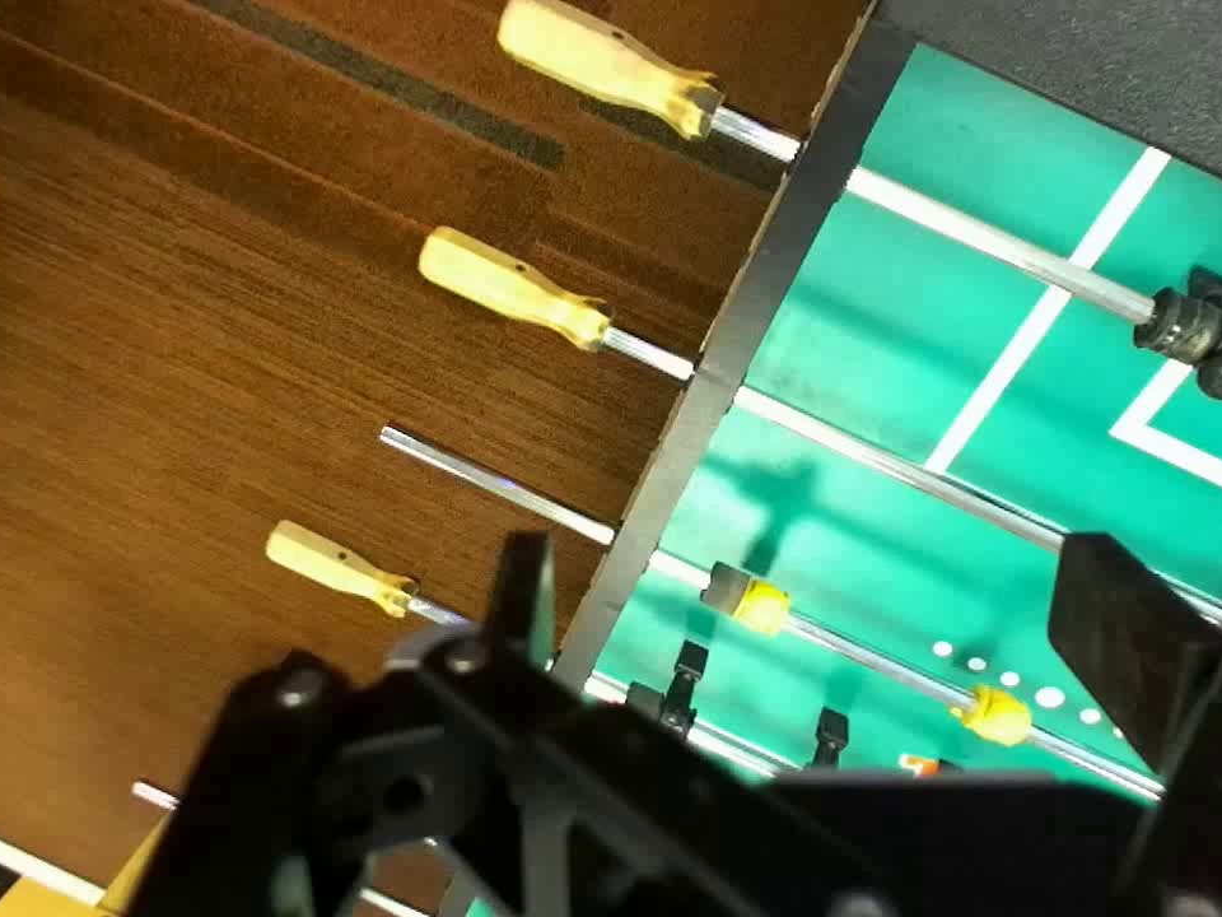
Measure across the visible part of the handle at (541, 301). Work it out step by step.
True size ≈ 12.5 cm
Edge pixels: (424, 247), (605, 331)
Size in pixels = √((605 - 424)² + (331 - 247)²) = 200 px
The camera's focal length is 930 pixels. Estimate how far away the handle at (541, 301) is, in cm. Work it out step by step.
Distance from the camera = focal length · true size / size in pixels = 930 · 12.5 / 200 = 58.1 cm
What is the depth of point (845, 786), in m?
0.095
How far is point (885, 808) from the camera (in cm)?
9.2
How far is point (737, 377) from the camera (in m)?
0.567
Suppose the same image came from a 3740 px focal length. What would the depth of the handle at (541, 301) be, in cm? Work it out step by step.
Distance from the camera = focal length · true size / size in pixels = 3740 · 12.5 / 200 = 233.8 cm
